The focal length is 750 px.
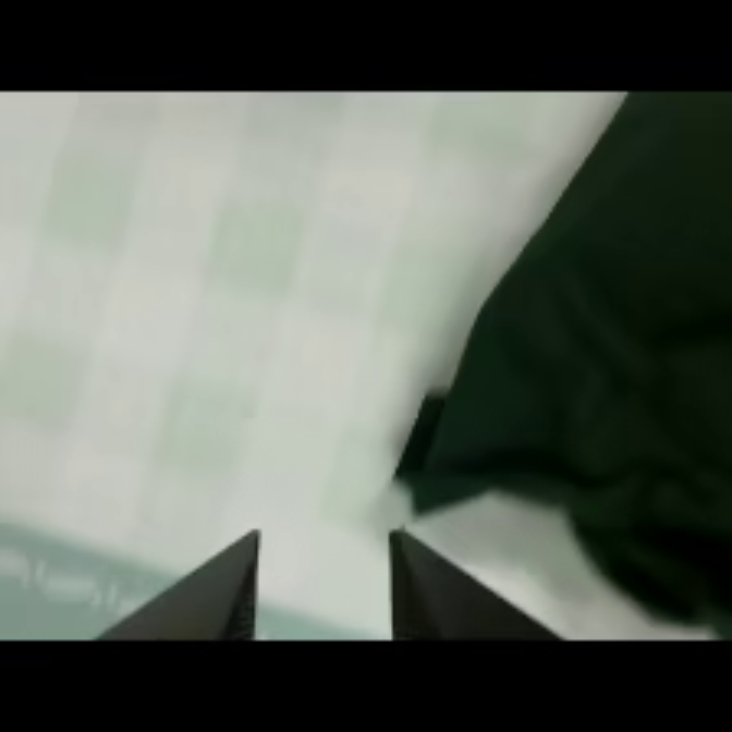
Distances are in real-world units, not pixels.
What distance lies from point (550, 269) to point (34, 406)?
241mm

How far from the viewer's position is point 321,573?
33.5 cm

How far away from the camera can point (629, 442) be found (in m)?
0.308

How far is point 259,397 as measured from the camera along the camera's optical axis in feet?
1.116

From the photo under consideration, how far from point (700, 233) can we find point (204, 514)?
0.242 m

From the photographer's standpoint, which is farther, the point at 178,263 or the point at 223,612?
the point at 178,263

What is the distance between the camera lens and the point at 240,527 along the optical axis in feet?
1.113

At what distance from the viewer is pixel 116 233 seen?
0.349 meters

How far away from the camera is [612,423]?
12.12 inches

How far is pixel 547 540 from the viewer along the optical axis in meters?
0.325

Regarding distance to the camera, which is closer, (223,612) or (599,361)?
(223,612)

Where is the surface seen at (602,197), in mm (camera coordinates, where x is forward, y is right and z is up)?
(316, 120, 88)

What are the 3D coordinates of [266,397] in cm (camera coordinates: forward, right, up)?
(34.0, -2.3, 0.4)

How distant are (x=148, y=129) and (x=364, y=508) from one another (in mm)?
201

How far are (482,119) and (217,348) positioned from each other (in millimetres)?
155

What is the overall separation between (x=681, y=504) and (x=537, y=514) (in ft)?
0.184

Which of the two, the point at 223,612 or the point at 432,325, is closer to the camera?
the point at 223,612

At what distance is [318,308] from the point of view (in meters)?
0.337

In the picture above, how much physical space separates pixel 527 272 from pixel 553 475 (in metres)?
0.086

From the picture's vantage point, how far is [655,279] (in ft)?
1.000

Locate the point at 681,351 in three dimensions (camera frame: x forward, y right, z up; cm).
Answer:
(30.4, 14.7, 2.2)
